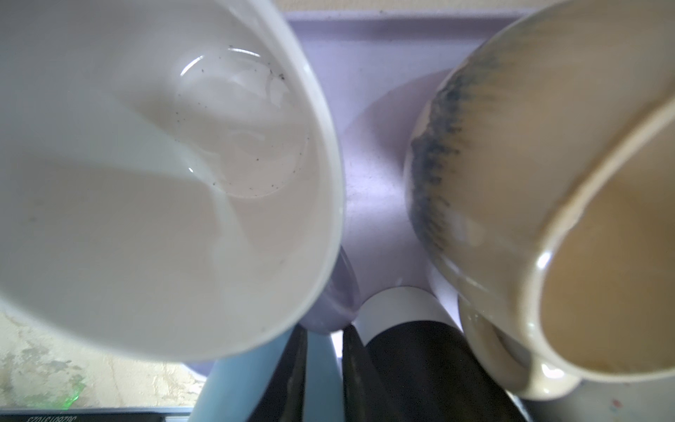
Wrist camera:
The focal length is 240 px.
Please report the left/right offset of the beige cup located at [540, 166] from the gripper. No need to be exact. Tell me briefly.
Approximately 4 centimetres to the right.

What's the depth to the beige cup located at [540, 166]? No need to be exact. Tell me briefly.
Estimated at 5 centimetres.

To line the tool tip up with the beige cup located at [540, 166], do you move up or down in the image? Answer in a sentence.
Camera frame says up.

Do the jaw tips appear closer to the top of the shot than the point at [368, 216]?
No.

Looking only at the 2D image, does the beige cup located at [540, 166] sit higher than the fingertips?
Yes.

